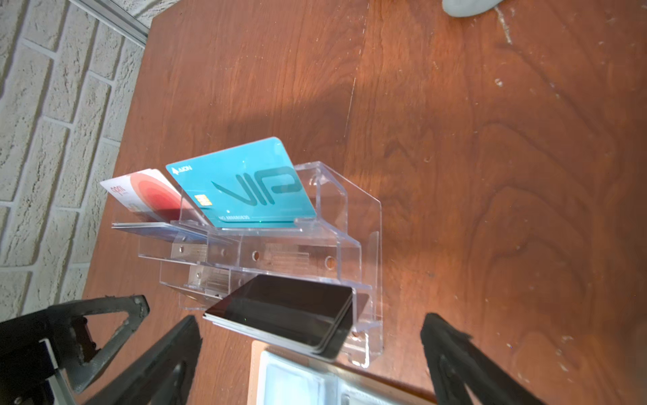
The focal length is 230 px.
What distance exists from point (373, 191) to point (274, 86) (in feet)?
0.55

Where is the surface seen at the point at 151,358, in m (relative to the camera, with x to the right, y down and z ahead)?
(-0.048, 0.045, 0.068)

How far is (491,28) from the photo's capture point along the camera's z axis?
0.512 feet

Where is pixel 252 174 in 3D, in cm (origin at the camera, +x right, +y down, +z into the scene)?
(-2.8, -1.0, 11.0)

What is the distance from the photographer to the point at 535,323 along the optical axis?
0.12 m

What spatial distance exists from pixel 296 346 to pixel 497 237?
13.0 centimetres

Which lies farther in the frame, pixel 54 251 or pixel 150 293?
pixel 54 251

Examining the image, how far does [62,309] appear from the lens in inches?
7.14

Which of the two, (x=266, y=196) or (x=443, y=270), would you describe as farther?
(x=443, y=270)

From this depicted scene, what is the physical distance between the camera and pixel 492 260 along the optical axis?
0.14 m

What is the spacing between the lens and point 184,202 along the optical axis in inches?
5.98

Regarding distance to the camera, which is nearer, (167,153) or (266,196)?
(266,196)

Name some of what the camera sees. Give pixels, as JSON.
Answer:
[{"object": "stacked black credit cards", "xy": [280, 312]}]

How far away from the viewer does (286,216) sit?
0.12m

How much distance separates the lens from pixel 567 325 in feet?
0.38

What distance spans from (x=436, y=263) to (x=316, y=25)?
0.24 metres

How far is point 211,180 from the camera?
0.13 m

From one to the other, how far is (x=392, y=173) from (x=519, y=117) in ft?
0.26
